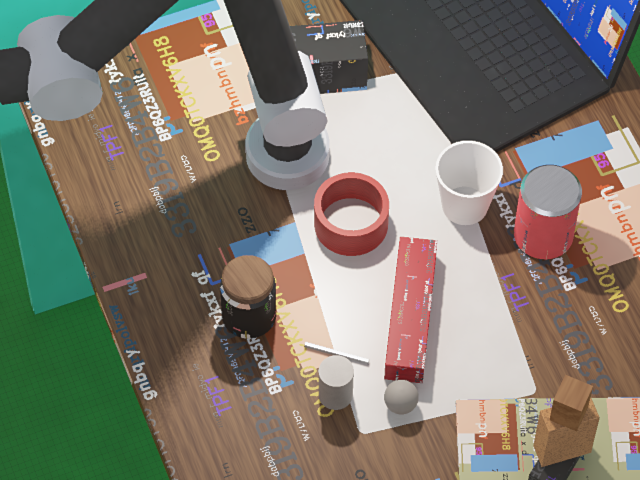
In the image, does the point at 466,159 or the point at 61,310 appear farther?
the point at 61,310

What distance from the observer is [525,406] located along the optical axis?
2776 millimetres

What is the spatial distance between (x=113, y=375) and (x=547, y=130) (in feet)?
3.430

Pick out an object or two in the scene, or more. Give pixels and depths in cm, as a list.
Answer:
- box (410, 310): 281.0 cm

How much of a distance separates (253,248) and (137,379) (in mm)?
228

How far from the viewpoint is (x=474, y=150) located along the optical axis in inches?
113.68

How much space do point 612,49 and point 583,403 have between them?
574 mm

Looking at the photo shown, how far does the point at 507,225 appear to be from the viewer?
291.8 centimetres

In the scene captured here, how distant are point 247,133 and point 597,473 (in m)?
0.619

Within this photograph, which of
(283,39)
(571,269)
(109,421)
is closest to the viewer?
(283,39)

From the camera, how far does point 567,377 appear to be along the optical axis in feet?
8.567

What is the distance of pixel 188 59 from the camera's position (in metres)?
3.044

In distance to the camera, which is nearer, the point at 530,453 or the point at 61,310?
the point at 530,453

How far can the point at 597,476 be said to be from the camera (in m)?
2.730

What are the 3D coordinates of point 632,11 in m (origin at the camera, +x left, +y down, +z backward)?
(-0.388, -0.284, -2.908)

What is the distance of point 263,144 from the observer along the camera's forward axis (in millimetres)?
2929

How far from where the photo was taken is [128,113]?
3.000 metres

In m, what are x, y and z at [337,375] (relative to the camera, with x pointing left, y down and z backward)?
(-0.020, 0.159, -2.740)
